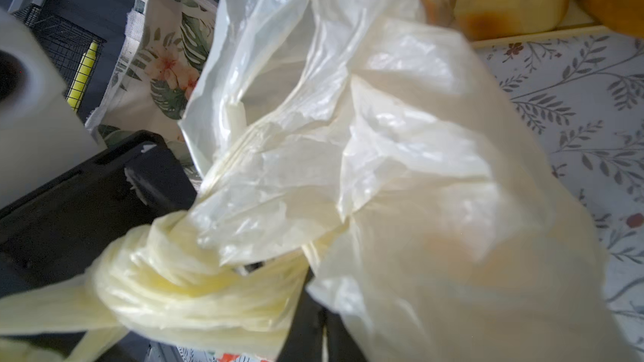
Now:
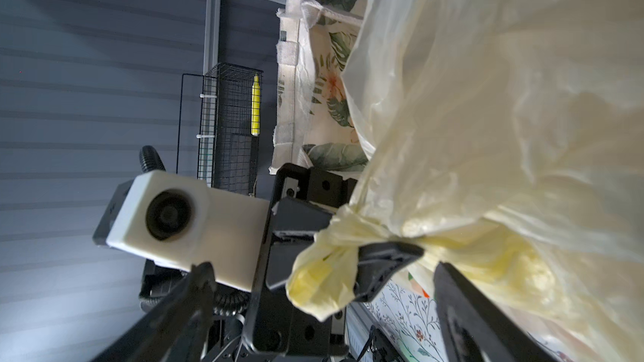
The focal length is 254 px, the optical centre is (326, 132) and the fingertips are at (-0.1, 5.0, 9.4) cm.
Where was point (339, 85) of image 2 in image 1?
[178, 71]
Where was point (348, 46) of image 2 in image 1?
[205, 40]
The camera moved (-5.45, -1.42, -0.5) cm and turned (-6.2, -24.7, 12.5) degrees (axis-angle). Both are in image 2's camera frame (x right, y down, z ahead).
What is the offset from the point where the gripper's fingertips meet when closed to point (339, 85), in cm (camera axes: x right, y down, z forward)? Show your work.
Same point in image 1: (178, 71)
Lens distortion: small
Corrected for the turn = (178, 71) rotated by (6.2, 24.7, -12.5) degrees = (288, 71)
Parallax in x = 288 - 339 = -51 px
Pixels from centre = 288 - 326 = -38 px
Depth = (focal length * move right - pixels from centre * move ahead) / parallax = (254 * (-5.45) - (-38) * (-0.5)) / (-51) = (-1384.3 - 19) / (-51) = -1403.3 / (-51) = 27.5 cm
Right of the camera ≈ 1.4 cm
Down from the camera ≈ -4.8 cm
From the fingertips = (right, down, depth) - fingertips = (1.4, -4.8, 27.5) - (-0.1, 5.0, 9.4) = (1.5, -9.8, 18.1) cm
If I closed now, would that point be between the fingertips? no
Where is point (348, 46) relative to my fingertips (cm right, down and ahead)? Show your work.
Same point in image 1: (205, 40)
Lens distortion: small
Corrected for the turn = (205, 40) rotated by (6.2, 24.7, -12.5) degrees = (302, 35)
Parallax in x = 302 - 348 = -46 px
Pixels from centre = 302 - 326 = -24 px
Depth = (focal length * move right - pixels from centre * move ahead) / parallax = (254 * (-5.45) - (-24) * (-0.5)) / (-46) = (-1384.3 - 12) / (-46) = -1396.3 / (-46) = 30.4 cm
Right of the camera ≈ 2.7 cm
Down from the camera ≈ -9.7 cm
From the fingertips = (right, down, depth) - fingertips = (2.7, -9.7, 30.4) - (-0.1, 5.0, 9.4) = (2.8, -14.7, 21.0) cm
If I closed now, would that point be between the fingertips? no
